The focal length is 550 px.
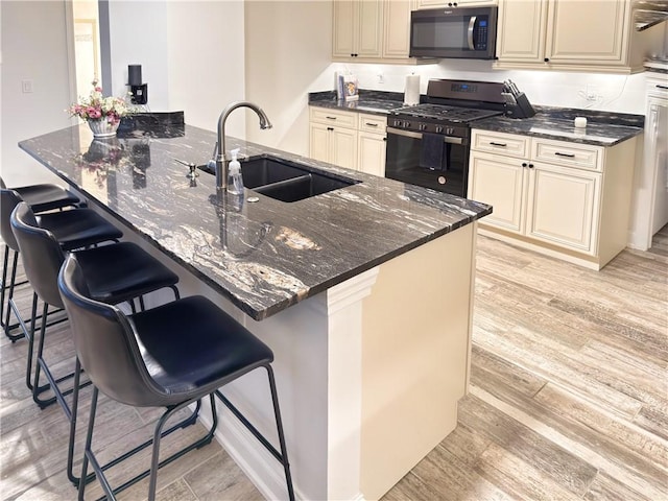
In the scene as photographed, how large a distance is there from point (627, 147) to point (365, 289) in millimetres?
3181

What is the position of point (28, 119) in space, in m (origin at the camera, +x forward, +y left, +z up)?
(4.62, 2.56, 1.10)

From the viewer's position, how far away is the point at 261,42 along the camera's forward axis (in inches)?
207

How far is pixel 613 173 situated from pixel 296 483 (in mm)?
3140

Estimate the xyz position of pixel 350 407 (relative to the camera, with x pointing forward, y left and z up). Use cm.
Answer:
(169, -5, -48)

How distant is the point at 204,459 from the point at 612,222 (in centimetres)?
328

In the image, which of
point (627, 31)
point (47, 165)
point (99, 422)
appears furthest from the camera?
point (627, 31)

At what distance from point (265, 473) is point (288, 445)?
210 millimetres

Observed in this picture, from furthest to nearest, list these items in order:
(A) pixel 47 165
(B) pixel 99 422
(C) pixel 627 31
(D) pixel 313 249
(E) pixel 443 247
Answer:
1. (C) pixel 627 31
2. (A) pixel 47 165
3. (B) pixel 99 422
4. (E) pixel 443 247
5. (D) pixel 313 249

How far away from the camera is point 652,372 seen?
274 cm

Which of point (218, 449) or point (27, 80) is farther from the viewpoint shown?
point (27, 80)

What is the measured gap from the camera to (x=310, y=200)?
2176mm

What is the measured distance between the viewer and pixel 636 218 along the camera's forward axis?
14.1ft

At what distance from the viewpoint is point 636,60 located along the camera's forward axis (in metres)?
3.76

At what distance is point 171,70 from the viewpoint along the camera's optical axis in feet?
14.6

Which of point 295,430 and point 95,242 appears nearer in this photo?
point 295,430

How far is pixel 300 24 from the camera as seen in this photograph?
18.1ft

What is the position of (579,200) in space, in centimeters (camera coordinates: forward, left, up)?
(384, -171, 35)

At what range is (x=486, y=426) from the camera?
2.33 meters

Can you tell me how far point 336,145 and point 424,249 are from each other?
395 cm

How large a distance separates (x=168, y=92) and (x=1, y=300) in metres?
2.12

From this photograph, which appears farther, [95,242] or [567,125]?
[567,125]

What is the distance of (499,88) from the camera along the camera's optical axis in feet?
15.6
